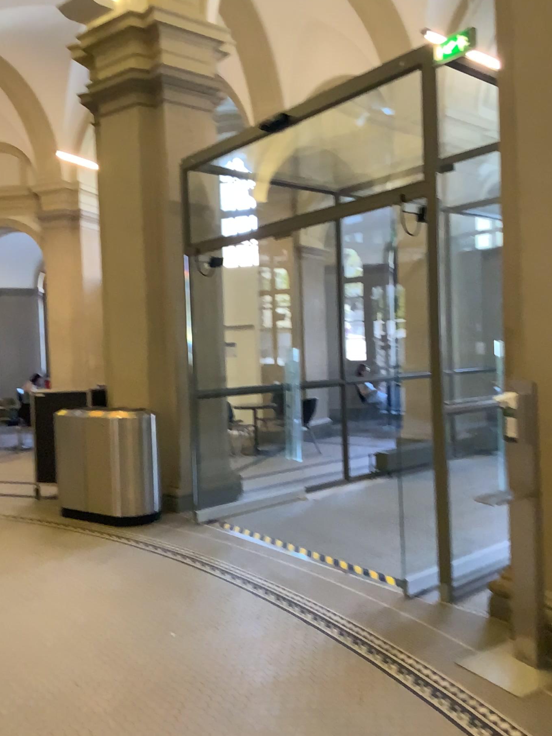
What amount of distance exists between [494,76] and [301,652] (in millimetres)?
3312

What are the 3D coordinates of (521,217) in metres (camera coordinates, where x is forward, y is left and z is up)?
(3.29, -1.25, 0.76)

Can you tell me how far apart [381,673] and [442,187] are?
263 centimetres

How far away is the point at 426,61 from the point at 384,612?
3.24 metres

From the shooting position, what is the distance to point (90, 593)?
13.9ft

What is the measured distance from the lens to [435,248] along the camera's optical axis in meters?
3.79

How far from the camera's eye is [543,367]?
3.24 m

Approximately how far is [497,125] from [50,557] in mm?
4237

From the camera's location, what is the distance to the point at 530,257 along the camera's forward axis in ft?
10.7

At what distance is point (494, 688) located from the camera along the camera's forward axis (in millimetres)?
2905

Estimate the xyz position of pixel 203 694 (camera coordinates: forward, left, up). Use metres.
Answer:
(2.97, 0.33, -1.48)

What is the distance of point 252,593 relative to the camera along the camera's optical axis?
4202 millimetres

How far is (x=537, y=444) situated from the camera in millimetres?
3059

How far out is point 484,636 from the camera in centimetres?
343

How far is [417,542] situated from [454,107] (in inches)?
122

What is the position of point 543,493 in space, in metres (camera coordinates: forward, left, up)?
(3.03, -1.24, -0.58)

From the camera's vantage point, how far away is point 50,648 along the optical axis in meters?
3.49

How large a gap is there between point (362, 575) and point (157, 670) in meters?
1.71
